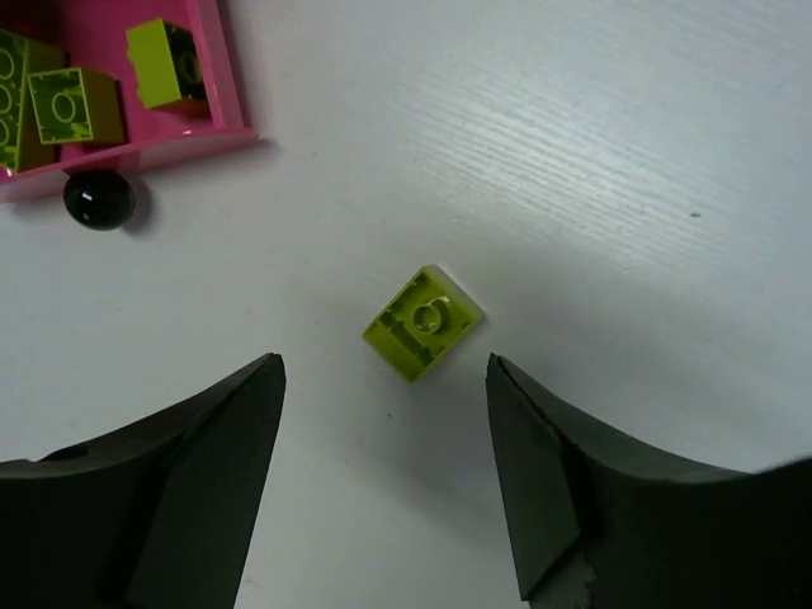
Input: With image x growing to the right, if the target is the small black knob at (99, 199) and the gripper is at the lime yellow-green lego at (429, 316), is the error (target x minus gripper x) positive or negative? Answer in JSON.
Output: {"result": "negative"}
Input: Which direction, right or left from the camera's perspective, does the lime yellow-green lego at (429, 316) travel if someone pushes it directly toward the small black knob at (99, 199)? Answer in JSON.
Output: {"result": "left"}
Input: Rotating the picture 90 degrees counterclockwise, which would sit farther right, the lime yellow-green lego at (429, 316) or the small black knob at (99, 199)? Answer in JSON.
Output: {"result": "the lime yellow-green lego"}
